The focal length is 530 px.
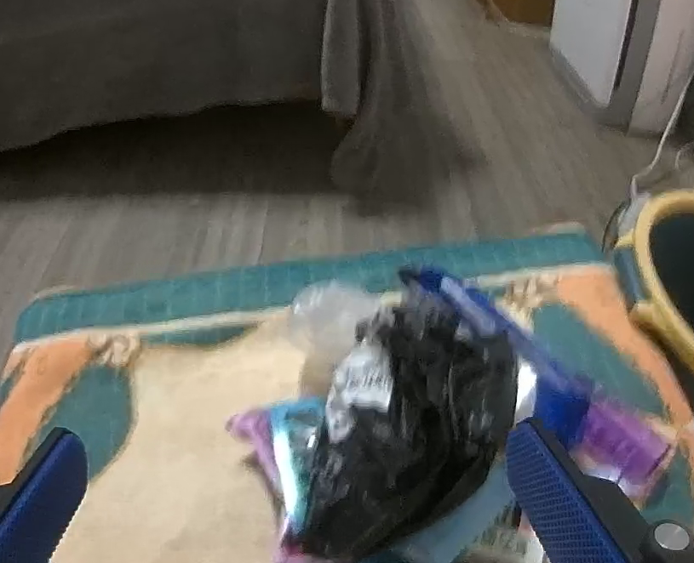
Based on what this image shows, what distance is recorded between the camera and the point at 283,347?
0.374m

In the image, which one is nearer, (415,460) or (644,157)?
(415,460)

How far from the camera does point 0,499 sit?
2.79 inches

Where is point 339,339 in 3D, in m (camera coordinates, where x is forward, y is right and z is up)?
(0.325, -0.005, -0.036)

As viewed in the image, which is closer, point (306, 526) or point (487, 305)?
point (306, 526)

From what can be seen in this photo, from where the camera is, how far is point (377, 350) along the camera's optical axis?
23.4cm

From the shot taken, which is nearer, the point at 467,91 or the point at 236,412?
the point at 236,412

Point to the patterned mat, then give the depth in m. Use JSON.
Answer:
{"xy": [146, 538], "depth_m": 0.274}

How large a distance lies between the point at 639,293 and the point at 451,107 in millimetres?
803

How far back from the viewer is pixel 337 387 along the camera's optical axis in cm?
23.5

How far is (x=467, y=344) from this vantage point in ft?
0.771

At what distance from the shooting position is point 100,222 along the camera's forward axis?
0.819 metres

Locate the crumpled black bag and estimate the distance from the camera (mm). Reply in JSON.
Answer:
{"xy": [417, 436], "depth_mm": 194}

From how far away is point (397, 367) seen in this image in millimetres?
220

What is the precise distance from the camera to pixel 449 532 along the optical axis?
239 mm

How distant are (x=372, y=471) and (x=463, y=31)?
1513 millimetres

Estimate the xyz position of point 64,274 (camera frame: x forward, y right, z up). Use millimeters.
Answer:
(740, -443, 12)

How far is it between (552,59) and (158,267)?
1.189 m

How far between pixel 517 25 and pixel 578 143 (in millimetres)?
724
